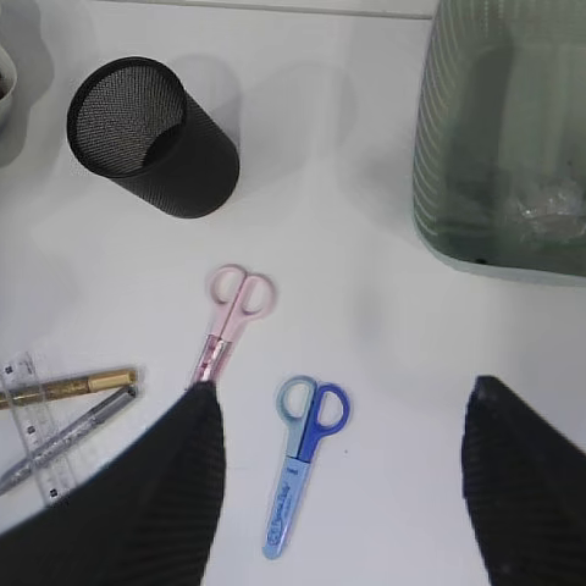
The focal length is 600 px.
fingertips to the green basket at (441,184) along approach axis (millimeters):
325
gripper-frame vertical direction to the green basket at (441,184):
down
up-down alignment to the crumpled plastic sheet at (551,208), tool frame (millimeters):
down by 50
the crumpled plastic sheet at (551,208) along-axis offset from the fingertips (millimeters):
262
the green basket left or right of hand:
right
